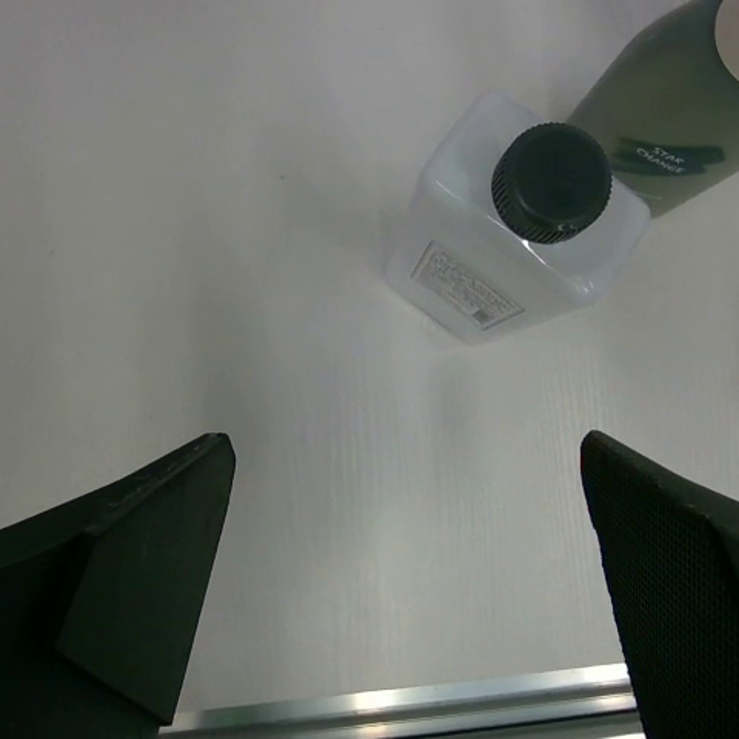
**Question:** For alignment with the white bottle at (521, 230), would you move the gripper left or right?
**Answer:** Right.

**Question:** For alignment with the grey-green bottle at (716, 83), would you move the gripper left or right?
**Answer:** Right.

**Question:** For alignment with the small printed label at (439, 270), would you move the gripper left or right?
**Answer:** Right.

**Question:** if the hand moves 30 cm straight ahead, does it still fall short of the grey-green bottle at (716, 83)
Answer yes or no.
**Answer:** No.

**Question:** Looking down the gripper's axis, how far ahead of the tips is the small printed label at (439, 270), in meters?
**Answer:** 0.120 m.

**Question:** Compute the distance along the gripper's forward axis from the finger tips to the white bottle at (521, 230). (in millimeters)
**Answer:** 75 mm.

